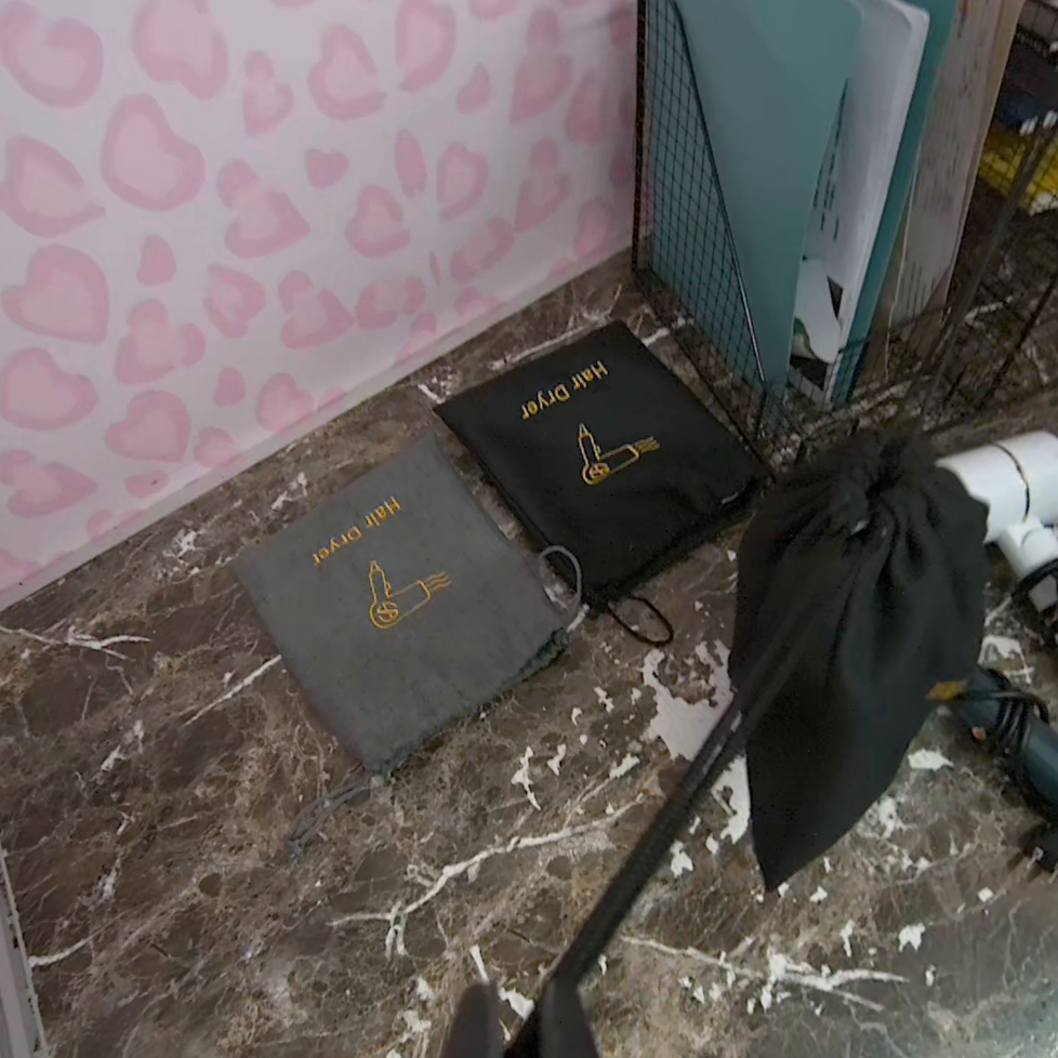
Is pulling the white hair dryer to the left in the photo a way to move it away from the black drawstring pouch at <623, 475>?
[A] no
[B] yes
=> A
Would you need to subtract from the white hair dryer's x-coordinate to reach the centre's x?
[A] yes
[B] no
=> A
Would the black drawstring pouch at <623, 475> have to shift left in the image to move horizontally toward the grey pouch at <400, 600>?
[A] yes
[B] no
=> A
